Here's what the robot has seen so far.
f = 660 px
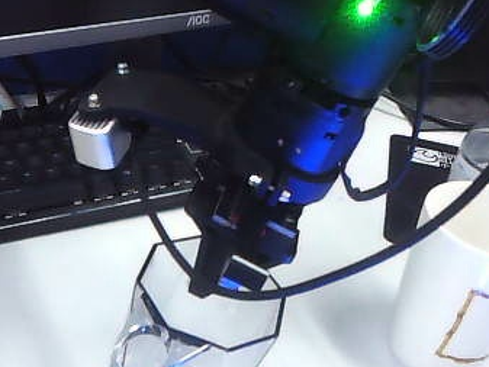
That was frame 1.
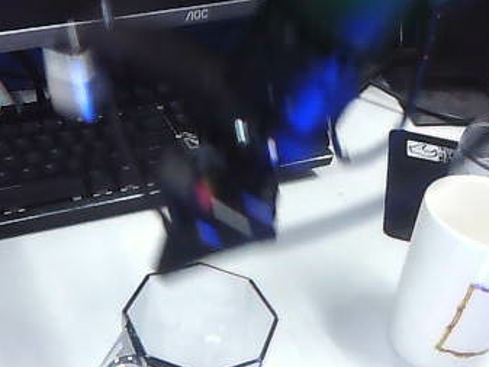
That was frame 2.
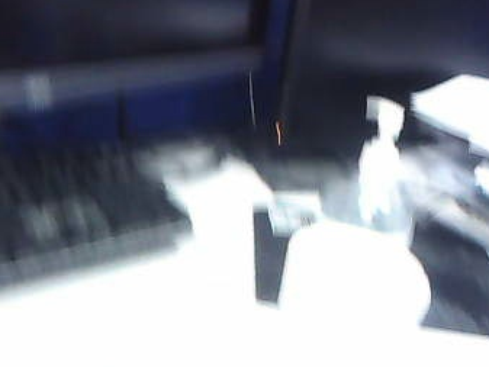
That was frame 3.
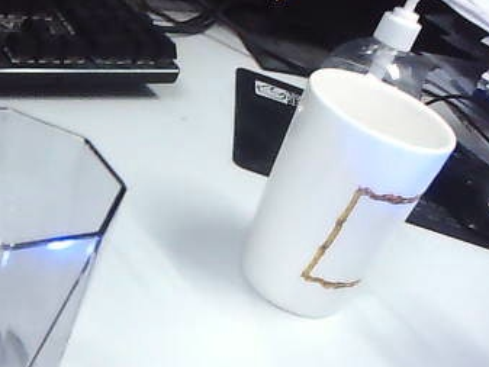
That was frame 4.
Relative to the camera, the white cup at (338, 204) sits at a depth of 33 centimeters.
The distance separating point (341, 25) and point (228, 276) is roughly 47 centimeters.
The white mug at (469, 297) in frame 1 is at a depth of 41 centimeters.
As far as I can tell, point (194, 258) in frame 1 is 36 centimeters from the camera.
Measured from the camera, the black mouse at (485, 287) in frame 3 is 59 centimeters away.
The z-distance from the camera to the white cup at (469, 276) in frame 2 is 41 centimeters.
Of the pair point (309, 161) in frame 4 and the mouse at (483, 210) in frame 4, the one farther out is the mouse at (483, 210) in frame 4.
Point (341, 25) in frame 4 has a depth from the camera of 77 centimeters.
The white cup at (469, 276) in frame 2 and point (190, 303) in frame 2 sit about 17 centimeters from each other.
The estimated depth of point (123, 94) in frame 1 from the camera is 32 centimeters.
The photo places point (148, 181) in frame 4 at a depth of 43 centimeters.
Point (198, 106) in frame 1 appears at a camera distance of 33 centimeters.
